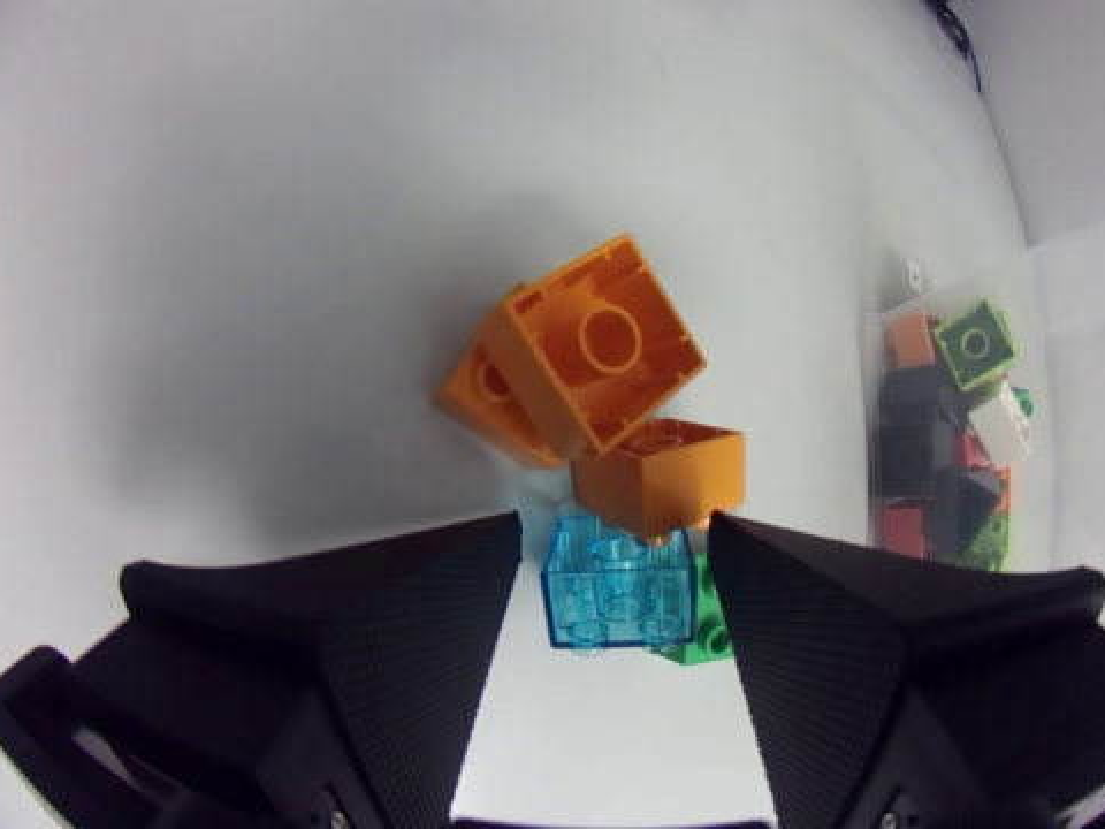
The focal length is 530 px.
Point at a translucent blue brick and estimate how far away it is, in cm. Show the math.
Position in the image: (611, 604)
Edges: (542, 580), (696, 580)
Span in pixels = 696 - 542 = 154 px
True span ≈ 3.6 cm
Distance = focal length · true span / span in pixels = 530 · 3.6 / 154 = 12.4 cm
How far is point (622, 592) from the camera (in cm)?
11.4
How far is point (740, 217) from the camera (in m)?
0.188
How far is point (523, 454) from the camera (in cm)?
11.9
